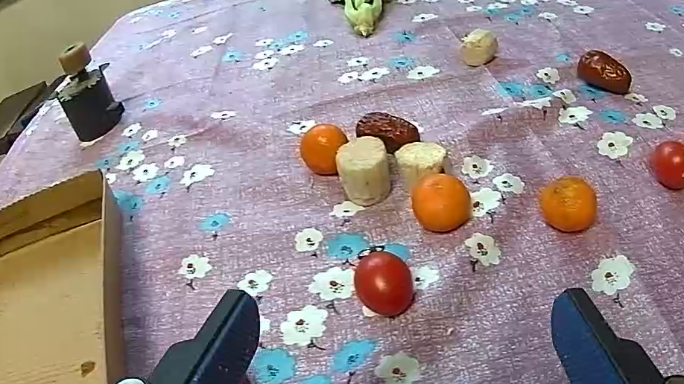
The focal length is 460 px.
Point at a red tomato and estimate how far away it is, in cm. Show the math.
Pixel: (383, 281)
Edges: (384, 251), (384, 315)
Size in pixels = 315 - 251 = 64 px
Real size ≈ 3.1 cm
Depth = focal length * real size / size in pixels = 460 * 3.1 / 64 = 22.3 cm
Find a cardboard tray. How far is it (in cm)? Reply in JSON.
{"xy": [52, 254], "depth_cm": 27.2}
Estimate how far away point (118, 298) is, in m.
0.233
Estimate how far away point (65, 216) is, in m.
0.285
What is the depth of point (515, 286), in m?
0.230
